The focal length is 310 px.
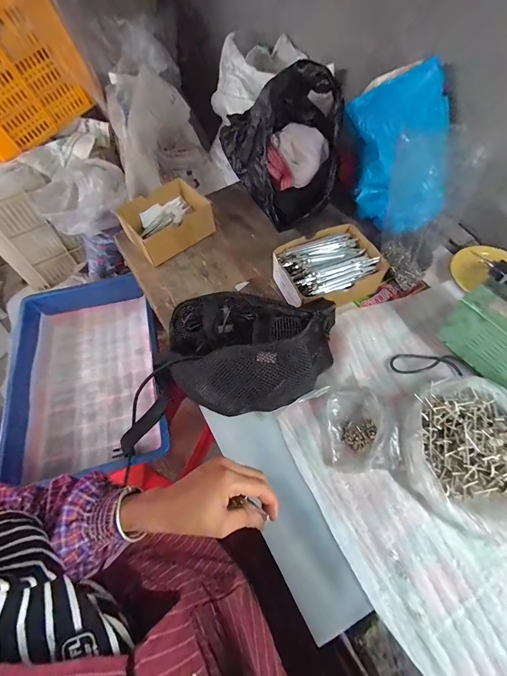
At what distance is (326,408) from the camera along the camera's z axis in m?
0.441

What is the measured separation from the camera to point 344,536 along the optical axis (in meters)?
0.376

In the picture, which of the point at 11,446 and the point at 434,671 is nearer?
the point at 434,671

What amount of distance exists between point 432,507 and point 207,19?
3.968 feet

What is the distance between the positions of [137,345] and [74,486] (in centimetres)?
39.7

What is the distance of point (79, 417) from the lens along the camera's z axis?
0.619 metres

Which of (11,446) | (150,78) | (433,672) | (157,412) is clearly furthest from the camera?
(150,78)

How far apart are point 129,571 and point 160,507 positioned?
168mm

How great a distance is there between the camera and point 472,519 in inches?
14.19

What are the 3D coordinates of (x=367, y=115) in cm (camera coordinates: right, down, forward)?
(19.6, -38.3, 53.0)

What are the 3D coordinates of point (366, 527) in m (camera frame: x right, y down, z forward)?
(0.140, 0.234, 0.380)

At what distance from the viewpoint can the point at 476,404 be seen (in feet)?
1.391

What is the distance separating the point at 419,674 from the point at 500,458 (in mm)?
251

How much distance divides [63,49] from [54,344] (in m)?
0.750

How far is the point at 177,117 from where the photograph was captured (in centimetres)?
87.2

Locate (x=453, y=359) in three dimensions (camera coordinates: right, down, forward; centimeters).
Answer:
(30.8, 3.3, 47.3)

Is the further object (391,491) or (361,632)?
(391,491)

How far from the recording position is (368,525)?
38.2 centimetres

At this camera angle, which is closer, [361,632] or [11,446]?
[361,632]

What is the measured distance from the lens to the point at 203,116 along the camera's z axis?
1.040 metres

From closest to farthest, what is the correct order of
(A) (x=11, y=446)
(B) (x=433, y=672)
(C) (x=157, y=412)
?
(B) (x=433, y=672) < (C) (x=157, y=412) < (A) (x=11, y=446)

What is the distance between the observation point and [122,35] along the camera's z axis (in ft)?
2.599

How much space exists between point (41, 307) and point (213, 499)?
0.638 meters
